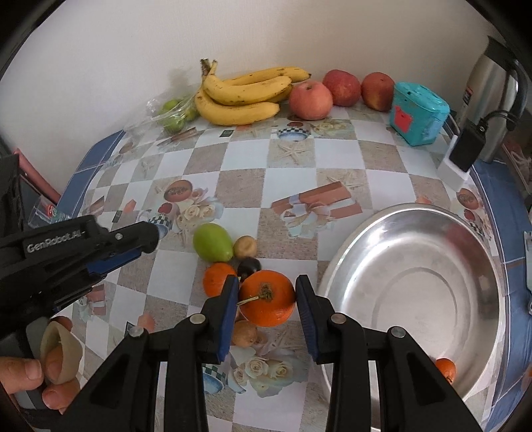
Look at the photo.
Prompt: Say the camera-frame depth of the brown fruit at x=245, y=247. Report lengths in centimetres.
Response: about 19.8 cm

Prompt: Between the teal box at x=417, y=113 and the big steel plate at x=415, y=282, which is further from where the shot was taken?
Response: the teal box

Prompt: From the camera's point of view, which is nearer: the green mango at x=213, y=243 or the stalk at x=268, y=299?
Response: the stalk

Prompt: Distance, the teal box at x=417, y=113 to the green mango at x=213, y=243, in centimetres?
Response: about 32.1 cm

